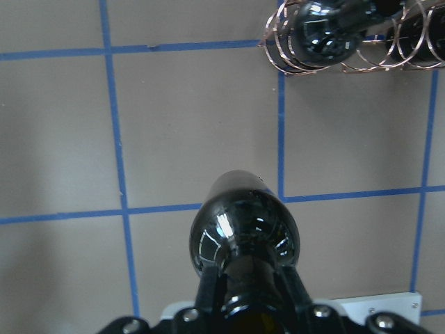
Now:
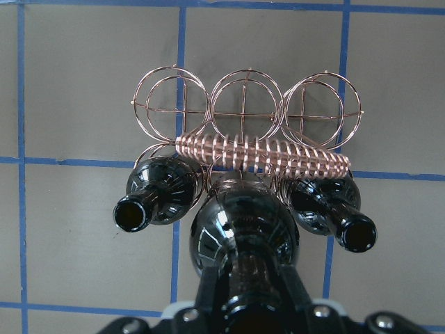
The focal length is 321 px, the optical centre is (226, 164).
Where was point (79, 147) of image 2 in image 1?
[172, 29]
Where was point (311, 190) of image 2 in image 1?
out of view
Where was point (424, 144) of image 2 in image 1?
out of view
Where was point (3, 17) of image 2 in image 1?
out of view
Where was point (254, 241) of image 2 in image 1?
moved
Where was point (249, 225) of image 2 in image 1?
moved
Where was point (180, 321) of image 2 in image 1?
on the gripper
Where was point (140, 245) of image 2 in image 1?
[245, 132]
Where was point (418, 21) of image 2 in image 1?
out of view
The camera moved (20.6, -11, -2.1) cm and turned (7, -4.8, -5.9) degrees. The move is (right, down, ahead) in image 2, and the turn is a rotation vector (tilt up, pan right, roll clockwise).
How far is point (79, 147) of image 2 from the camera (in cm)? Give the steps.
In image 1: (172, 29)
Lens distortion: small
With the camera's turn undone = (172, 29) rotated by (-7, 4.8, 5.9) degrees = (212, 71)
Parallax in x = 212 − 79 = 133 px
Pixels from centre = 212 − 226 = -14 px
Depth = (focal length × move right − pixels from centre × move ahead) ÷ parallax = (321 × 20.6 − (-14) × (-2.1)) ÷ 133 = (6612.6 − 29.4) ÷ 133 = 6583.2 ÷ 133 = 49.5 cm
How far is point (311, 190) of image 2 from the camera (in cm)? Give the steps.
In image 1: out of view, so can't triangulate
Depth by eye ≈ 32.2 cm
